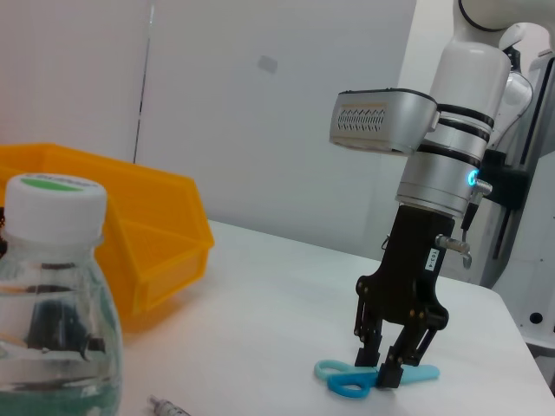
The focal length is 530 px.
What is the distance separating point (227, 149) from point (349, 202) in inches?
8.46

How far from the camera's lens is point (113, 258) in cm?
41.9

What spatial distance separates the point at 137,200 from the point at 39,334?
0.39 meters

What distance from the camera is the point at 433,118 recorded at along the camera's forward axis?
40.8cm

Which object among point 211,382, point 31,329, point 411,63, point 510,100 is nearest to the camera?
point 31,329

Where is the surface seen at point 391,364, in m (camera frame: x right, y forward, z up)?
(0.097, 0.430, -0.125)

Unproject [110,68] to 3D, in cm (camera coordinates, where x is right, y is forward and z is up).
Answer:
(-23.3, 77.0, 20.7)

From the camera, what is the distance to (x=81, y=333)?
0.18 metres

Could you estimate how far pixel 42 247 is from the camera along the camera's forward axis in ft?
0.57

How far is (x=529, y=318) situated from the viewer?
6.388ft

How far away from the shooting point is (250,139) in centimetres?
85.4

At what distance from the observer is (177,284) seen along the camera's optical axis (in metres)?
0.49

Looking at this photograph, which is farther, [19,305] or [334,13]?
[334,13]

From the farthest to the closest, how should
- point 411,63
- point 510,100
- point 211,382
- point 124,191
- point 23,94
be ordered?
point 411,63
point 510,100
point 23,94
point 124,191
point 211,382

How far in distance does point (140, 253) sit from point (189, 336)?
0.392ft

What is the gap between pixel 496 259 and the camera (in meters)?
2.02

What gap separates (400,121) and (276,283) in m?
0.30

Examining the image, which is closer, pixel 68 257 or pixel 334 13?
pixel 68 257

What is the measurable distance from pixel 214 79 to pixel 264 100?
0.285ft

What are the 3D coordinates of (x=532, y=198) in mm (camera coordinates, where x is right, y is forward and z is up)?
(902, 1842, 43)

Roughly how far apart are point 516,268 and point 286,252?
1445mm

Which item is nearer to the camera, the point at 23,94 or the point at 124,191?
the point at 124,191

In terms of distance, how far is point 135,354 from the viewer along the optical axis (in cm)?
42.7
